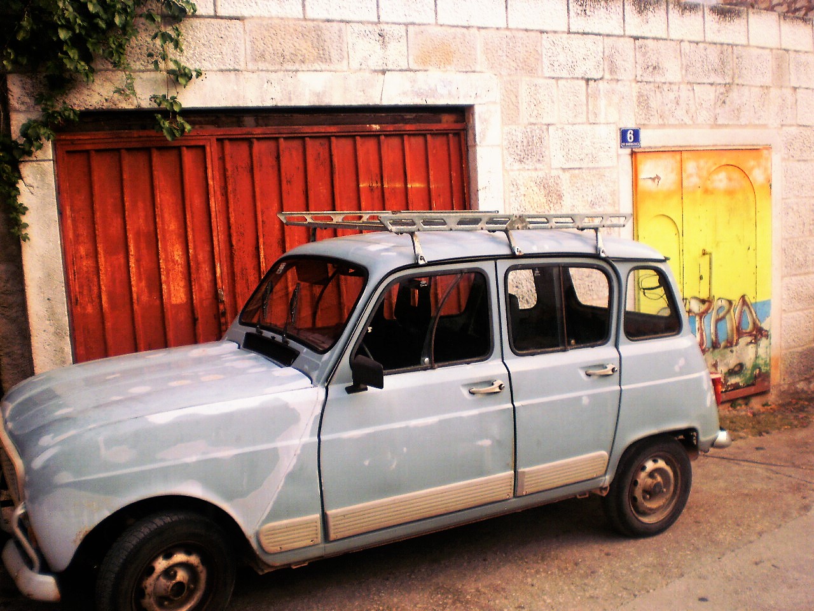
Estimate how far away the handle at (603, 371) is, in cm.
413.5
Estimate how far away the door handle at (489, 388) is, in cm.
384.4
